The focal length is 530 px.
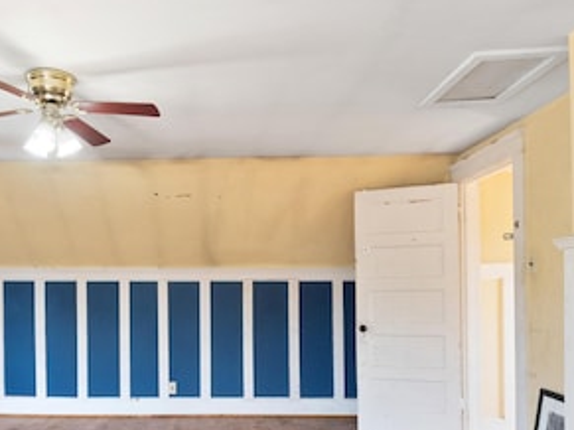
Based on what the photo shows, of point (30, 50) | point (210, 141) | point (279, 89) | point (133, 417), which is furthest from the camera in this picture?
point (133, 417)

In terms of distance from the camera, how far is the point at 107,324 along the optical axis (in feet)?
16.7

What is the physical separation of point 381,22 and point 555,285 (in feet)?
6.29

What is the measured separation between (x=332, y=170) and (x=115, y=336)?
265 centimetres

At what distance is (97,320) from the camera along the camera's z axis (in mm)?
5075

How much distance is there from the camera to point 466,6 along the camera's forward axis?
2.33m

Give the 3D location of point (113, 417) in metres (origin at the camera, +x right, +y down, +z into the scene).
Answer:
(-1.74, 2.01, 4.86)

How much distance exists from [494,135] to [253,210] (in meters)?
1.97

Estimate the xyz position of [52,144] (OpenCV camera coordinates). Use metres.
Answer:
(-1.21, -0.35, 2.62)

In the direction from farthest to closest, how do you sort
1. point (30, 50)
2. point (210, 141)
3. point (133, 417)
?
point (133, 417) → point (210, 141) → point (30, 50)

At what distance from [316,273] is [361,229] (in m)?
0.88

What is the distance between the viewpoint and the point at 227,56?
259 centimetres

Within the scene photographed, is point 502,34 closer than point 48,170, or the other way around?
point 502,34

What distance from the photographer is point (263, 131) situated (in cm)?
380

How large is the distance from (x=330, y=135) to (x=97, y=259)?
2650mm

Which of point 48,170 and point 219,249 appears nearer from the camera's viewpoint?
point 48,170

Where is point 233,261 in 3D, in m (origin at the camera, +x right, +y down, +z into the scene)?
(-0.57, 0.48, 5.29)

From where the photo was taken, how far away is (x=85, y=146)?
3824 millimetres

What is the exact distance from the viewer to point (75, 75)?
8.63ft

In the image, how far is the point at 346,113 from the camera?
3.54 m

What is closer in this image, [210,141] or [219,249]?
[210,141]

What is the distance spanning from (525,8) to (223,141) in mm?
2139

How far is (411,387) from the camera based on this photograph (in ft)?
14.6
